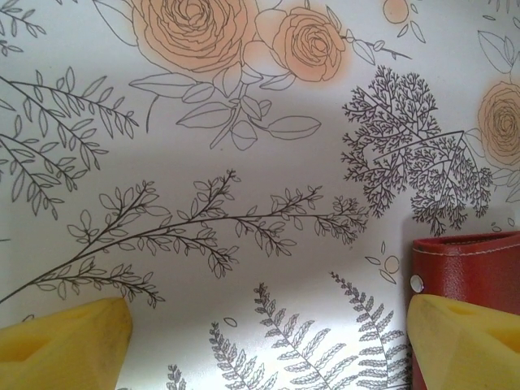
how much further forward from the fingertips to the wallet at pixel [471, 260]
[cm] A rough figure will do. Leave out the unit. 2
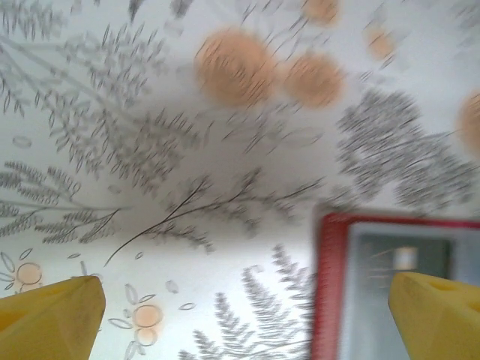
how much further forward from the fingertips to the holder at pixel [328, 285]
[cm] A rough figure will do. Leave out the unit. 4
